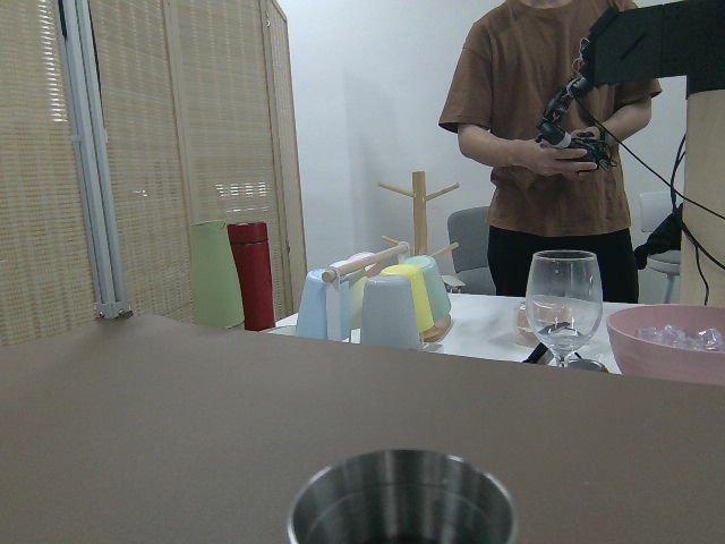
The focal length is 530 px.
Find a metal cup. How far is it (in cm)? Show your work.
Position in the image: (391, 495)
Opposite edges: (297, 496), (510, 496)
Span in pixels = 510 − 297 = 213 px
True span ≈ 8.5 cm
Distance = focal length × true span ÷ span in pixels = 530 × 8.5 ÷ 213 = 21.2 cm
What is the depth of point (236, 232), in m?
0.793
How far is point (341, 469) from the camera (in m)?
0.231
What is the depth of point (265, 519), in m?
0.290
